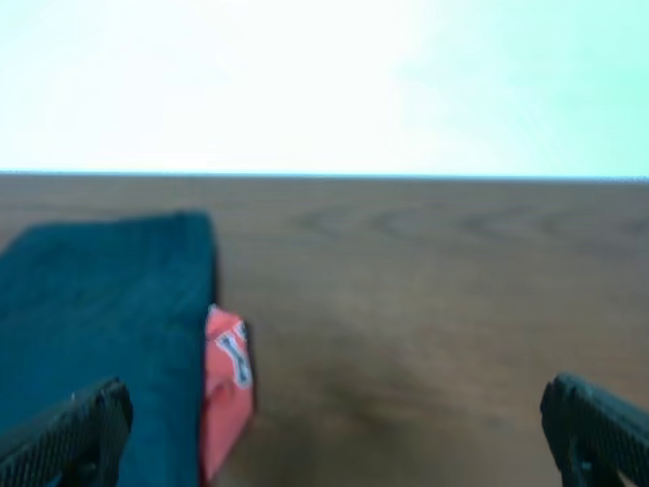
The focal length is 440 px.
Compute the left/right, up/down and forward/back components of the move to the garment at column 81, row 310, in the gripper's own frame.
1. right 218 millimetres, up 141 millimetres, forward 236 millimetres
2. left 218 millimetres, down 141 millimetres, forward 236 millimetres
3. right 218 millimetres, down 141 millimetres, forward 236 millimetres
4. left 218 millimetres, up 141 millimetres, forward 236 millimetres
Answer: 2
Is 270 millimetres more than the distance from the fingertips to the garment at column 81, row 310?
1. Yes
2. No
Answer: 2
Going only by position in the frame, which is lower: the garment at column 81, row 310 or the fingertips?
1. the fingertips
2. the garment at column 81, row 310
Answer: 1
